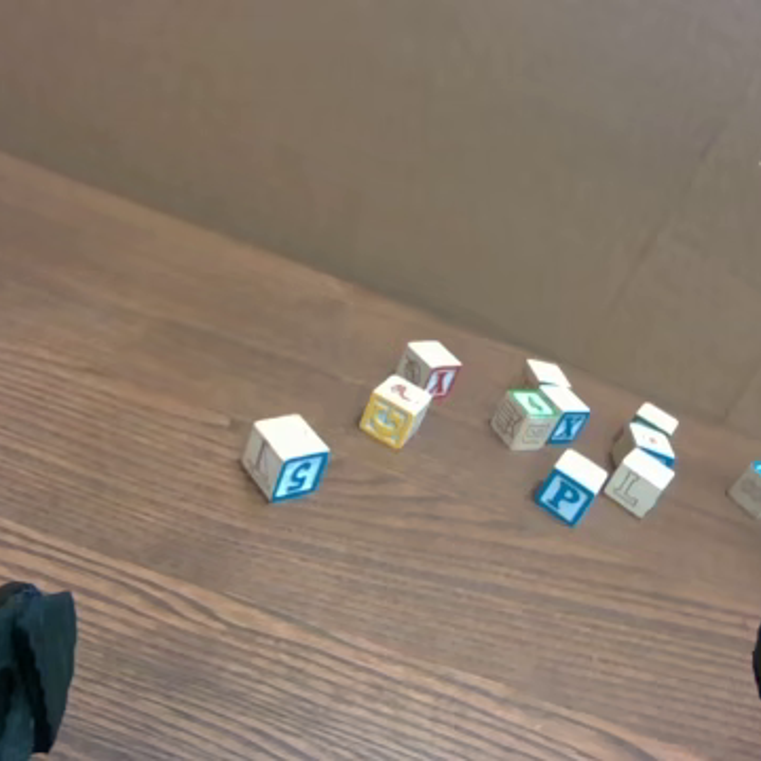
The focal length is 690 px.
Question: Please estimate how far the pale wooden cube at (286,457) lies ahead of the gripper tips along its pointing axis. No need to be exact.
Answer: Roughly 0.22 m.

Question: Is the target, the pale wooden cube at (286,457), left or right of where the fingers are?
Answer: Left.

